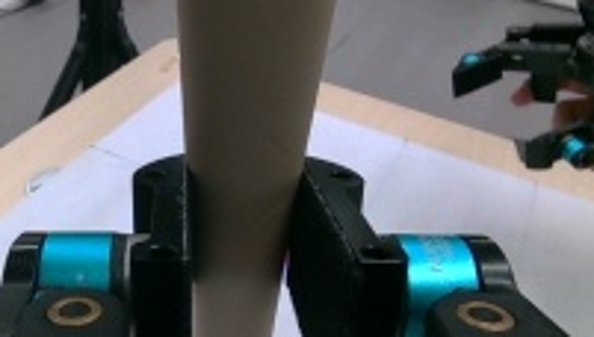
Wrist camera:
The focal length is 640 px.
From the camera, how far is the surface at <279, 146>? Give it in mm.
87 mm.
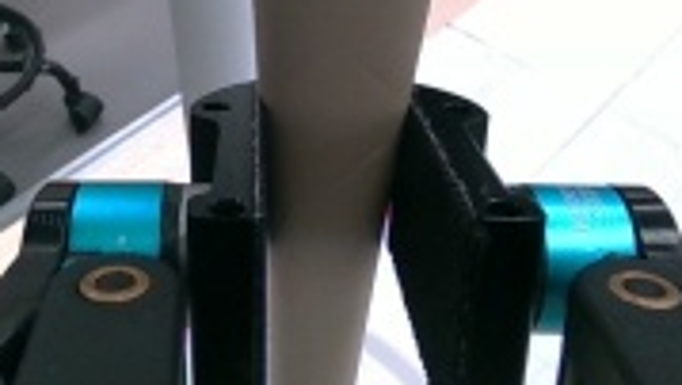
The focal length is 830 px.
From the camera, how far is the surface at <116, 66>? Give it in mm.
1520 mm.
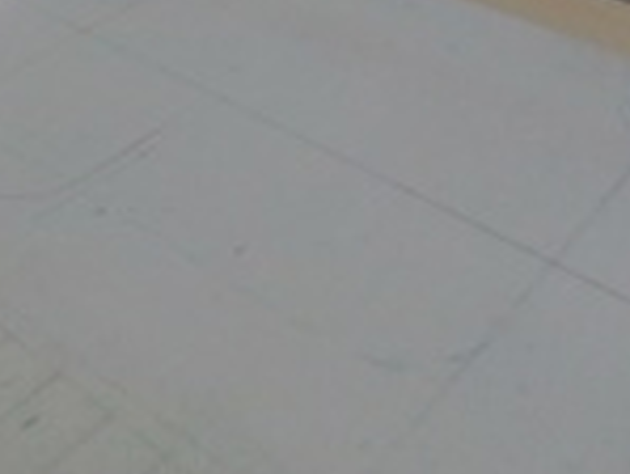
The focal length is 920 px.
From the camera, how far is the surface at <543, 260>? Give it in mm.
299 mm.
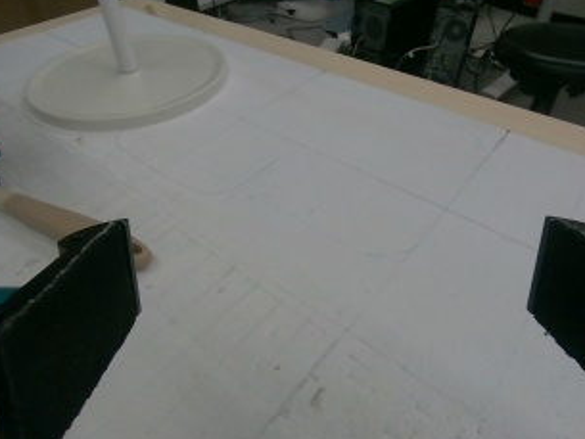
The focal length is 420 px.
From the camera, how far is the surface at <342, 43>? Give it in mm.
1682 mm.
